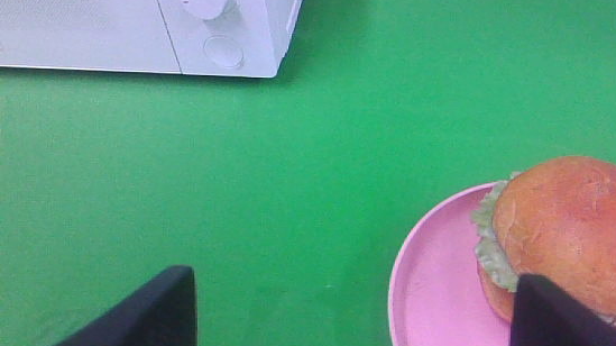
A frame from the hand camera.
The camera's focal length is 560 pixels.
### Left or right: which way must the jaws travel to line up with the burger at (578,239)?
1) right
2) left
1)

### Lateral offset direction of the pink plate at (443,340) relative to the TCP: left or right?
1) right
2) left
1)

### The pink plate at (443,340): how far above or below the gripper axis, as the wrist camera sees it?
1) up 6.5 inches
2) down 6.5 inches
2)

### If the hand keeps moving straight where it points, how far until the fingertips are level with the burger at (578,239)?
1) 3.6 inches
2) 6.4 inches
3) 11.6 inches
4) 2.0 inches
2)

